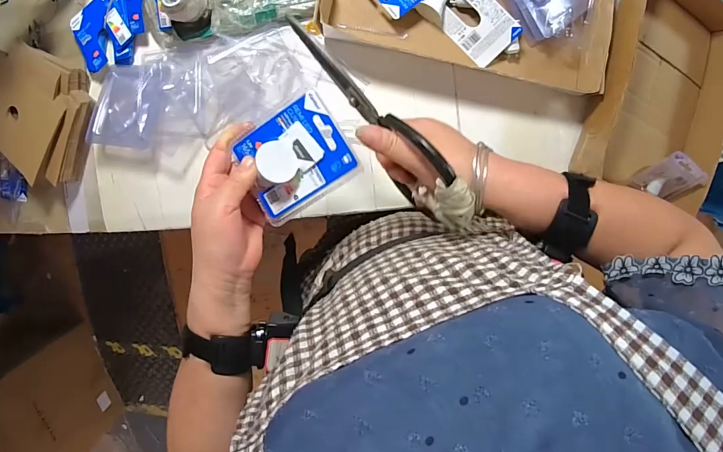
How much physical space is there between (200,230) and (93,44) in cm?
33.1

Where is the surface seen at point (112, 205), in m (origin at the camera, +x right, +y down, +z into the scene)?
(-0.338, -0.017, 0.489)

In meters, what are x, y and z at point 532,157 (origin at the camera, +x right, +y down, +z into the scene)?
(0.219, -0.082, 0.488)

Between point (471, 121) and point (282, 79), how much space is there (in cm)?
23.5

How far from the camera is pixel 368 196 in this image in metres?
0.494

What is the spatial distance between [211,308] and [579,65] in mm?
518

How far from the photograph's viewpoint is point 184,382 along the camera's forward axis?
0.324 metres

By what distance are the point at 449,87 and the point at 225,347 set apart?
0.377 m

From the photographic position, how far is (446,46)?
45.5 cm

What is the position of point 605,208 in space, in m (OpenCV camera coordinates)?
(0.196, -0.007, 0.290)

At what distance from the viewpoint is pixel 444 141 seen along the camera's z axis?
12.34 inches

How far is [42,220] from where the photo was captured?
1.616 feet

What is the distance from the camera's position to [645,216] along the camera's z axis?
27.9 centimetres

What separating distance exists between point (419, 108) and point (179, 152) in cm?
30.2

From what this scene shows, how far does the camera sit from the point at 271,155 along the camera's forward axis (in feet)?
1.059

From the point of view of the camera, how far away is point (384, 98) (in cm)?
47.2

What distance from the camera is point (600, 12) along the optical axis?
0.414 m

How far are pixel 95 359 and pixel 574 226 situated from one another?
5.193 feet
